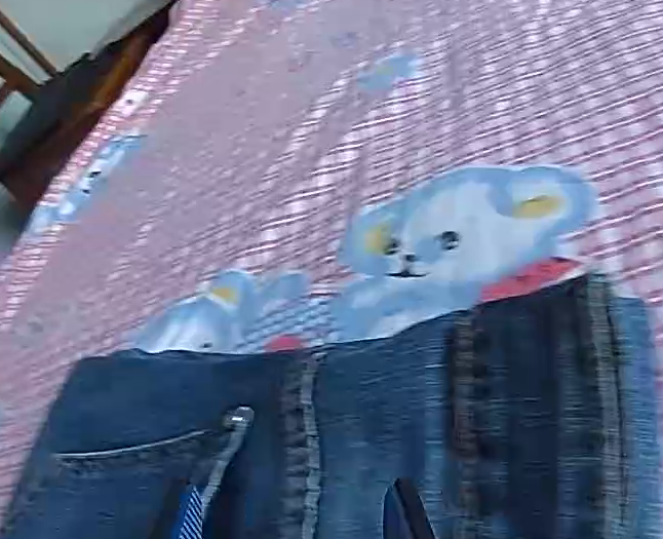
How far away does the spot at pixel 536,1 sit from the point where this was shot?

0.381 m.

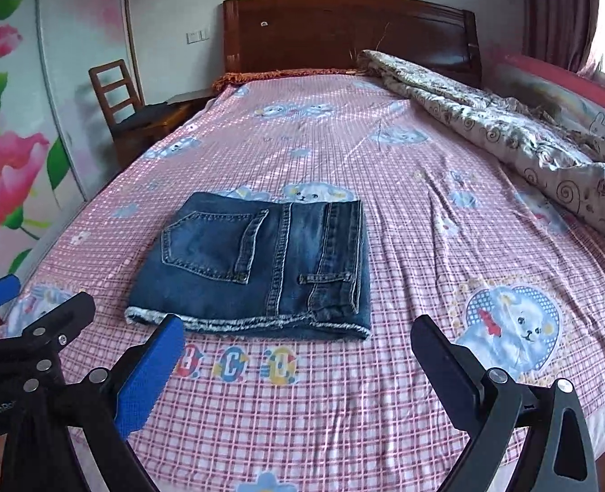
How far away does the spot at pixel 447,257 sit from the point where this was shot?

0.346 m.

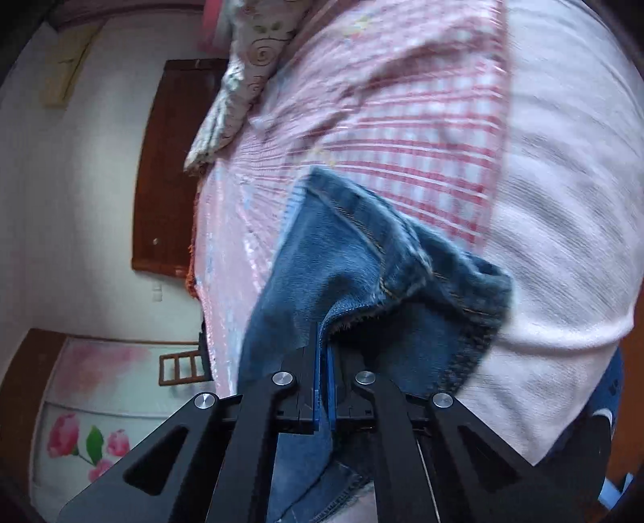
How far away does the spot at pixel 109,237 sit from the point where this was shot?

1.499 m.

